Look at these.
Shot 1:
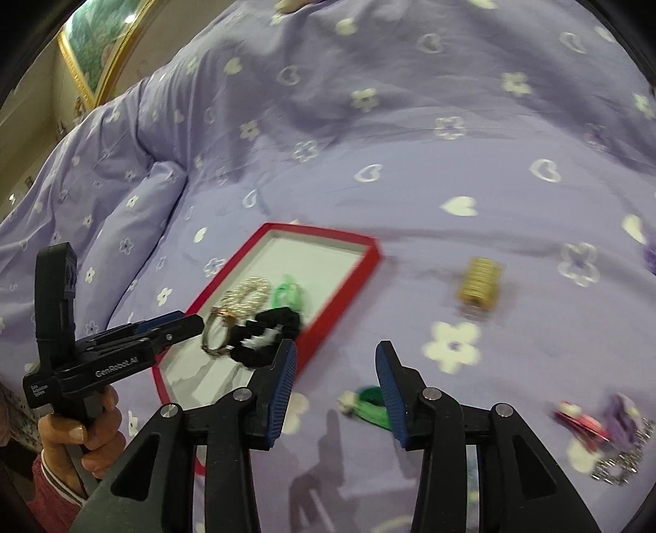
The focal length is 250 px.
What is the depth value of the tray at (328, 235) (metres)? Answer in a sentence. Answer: I'd say 0.294 metres.
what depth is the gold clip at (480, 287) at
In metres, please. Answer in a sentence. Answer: That's 0.161 metres.
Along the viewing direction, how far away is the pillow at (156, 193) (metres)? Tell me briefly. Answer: Looks like 0.559 metres.
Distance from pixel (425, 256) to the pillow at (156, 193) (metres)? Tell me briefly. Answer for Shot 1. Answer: 0.716 metres or so.
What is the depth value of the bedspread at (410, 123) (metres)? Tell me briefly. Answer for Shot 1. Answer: Roughly 0.311 metres from the viewpoint.
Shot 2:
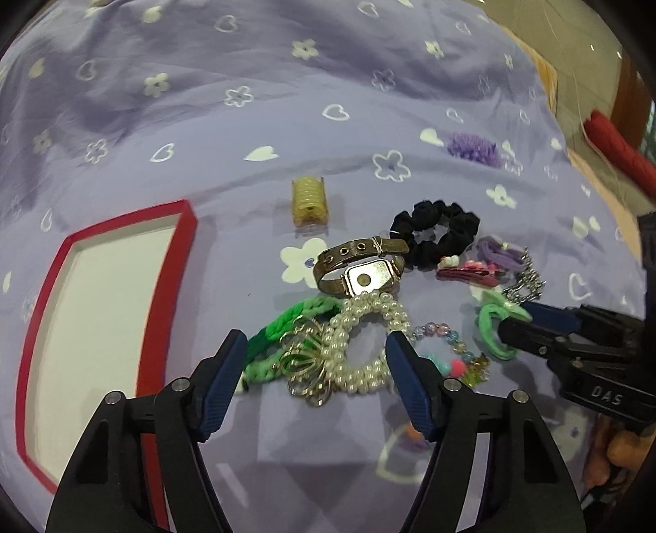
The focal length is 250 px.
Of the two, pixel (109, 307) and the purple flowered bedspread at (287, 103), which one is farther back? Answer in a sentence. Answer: The farther one is the purple flowered bedspread at (287, 103).
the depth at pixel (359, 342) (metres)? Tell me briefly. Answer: Close to 0.152 metres.
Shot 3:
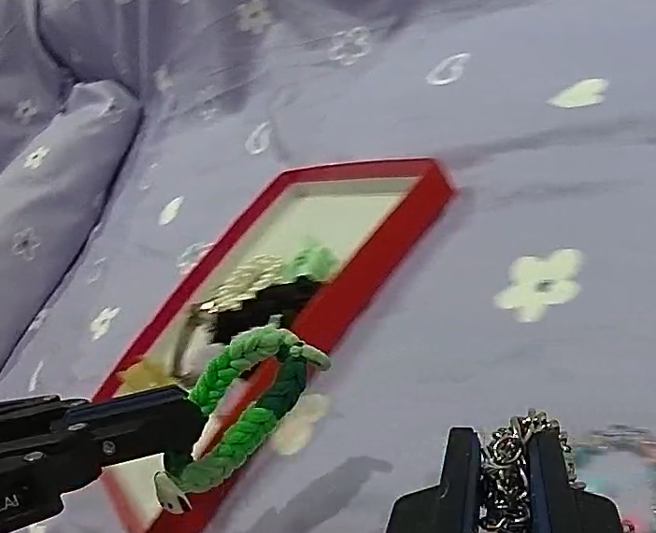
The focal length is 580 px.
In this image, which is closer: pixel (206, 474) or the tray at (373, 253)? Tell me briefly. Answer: Should be pixel (206, 474).
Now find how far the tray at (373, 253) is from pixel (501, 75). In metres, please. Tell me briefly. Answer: Around 0.178 metres.
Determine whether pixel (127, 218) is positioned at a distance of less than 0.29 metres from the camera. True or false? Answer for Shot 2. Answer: true
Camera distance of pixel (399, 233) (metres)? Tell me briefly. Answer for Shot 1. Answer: Roughly 0.257 metres.
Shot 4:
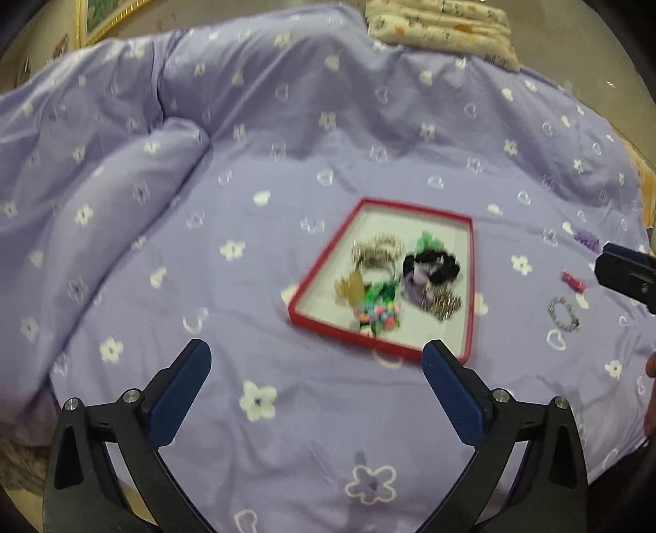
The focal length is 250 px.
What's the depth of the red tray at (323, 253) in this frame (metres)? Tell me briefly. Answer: About 0.357 metres.
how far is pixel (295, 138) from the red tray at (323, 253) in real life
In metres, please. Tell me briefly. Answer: About 0.343 metres.
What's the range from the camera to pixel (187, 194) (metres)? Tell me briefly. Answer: Estimated at 0.543 metres.
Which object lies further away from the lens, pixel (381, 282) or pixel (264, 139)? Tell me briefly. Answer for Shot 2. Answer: Looks like pixel (264, 139).
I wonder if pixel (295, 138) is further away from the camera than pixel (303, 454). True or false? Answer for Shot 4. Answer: true
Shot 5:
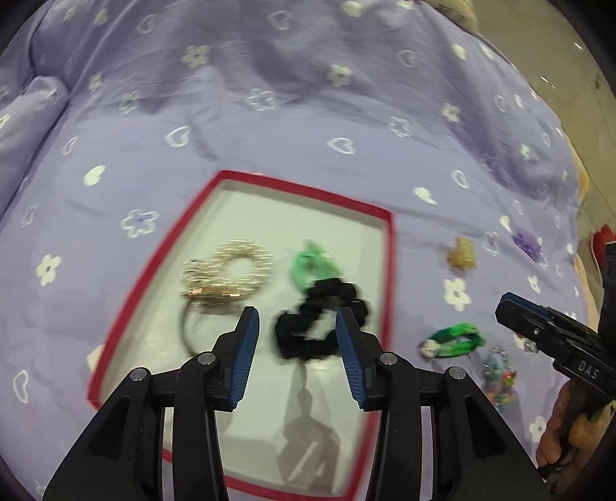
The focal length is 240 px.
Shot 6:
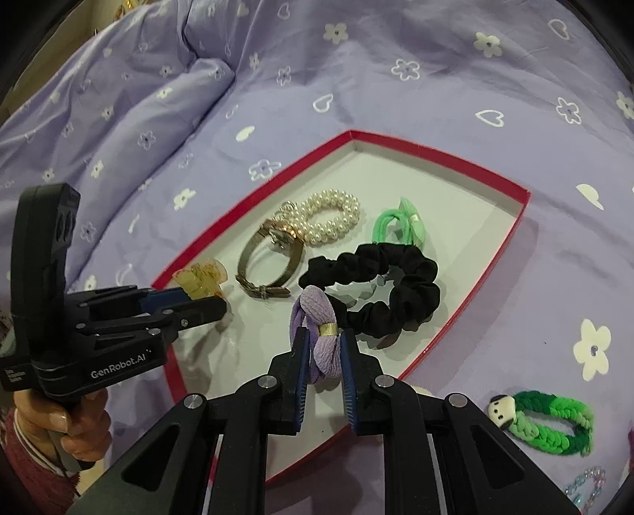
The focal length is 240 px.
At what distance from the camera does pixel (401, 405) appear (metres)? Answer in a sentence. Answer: I'd say 0.063 metres.
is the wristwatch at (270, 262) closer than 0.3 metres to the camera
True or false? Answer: true
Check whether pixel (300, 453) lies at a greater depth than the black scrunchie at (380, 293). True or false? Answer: false
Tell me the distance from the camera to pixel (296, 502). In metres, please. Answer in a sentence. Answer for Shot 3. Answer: It's about 0.255 metres away.
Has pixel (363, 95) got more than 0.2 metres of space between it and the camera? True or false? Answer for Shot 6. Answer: true
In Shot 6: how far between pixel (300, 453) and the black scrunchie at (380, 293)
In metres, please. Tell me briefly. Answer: Somewhere around 0.112 metres.
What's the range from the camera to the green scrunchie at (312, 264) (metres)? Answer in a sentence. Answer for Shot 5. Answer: Its depth is about 0.222 metres.
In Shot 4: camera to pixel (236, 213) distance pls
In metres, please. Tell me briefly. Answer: Around 0.473 metres.
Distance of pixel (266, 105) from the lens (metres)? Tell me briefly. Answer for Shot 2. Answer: Looks like 0.305 metres.
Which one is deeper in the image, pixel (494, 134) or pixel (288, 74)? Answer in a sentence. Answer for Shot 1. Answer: Pixel (288, 74) is farther.
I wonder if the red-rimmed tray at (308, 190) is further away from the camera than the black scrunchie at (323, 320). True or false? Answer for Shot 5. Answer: true
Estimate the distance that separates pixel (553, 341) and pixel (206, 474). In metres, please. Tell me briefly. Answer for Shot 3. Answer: Just about 0.154 metres.
